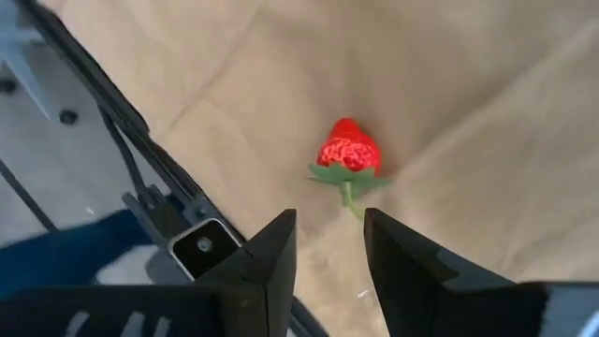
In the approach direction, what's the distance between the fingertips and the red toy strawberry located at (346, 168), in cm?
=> 4.7
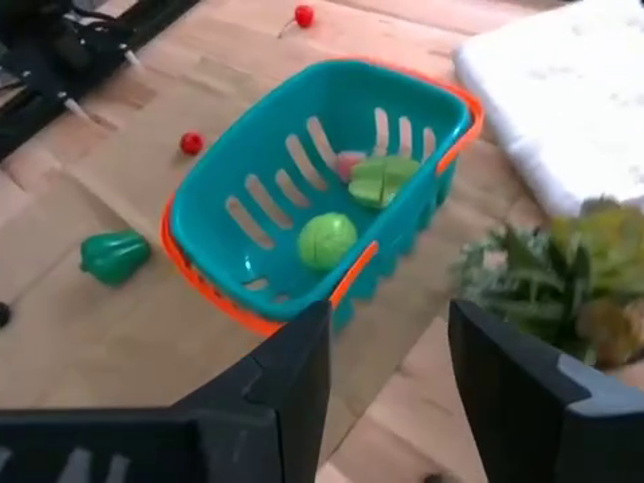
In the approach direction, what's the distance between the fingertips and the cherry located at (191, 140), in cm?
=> 40.2
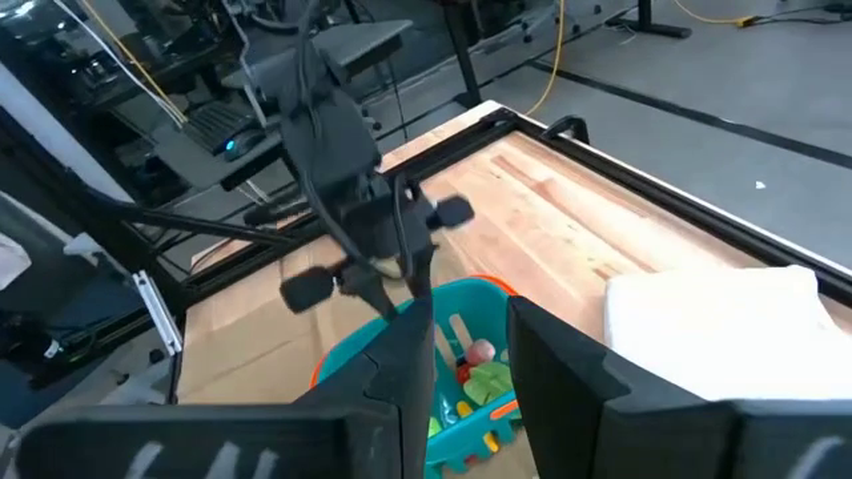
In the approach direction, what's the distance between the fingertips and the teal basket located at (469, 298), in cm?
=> 34.0
